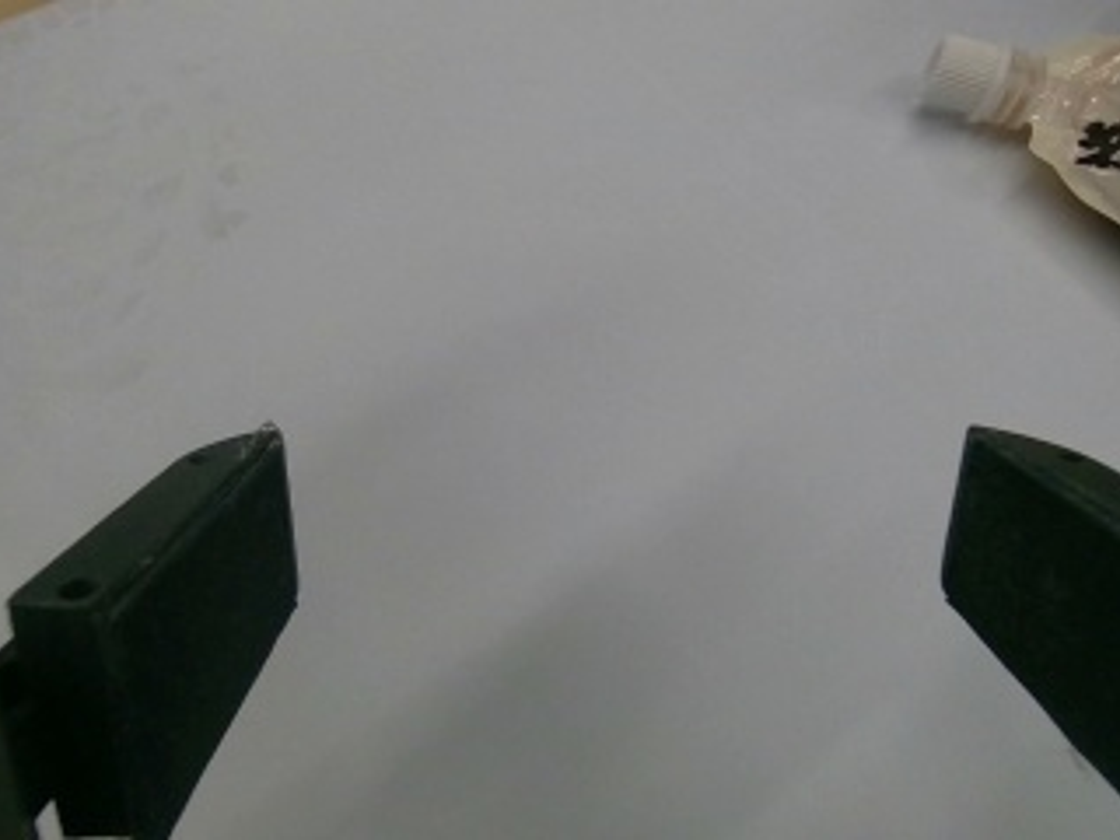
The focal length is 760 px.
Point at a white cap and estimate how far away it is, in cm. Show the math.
Pixel: (971, 61)
Edges: (928, 68), (1006, 88)
Size in the image = sqrt((1006 - 928)^2 + (88 - 68)^2) = 81 px
Real size: about 2.0 cm
Distance = focal length * real size / size in the image = 760 * 2.0 / 81 = 18.8 cm
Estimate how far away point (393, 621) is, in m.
0.15
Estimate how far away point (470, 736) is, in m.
0.14
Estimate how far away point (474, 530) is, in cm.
16.2
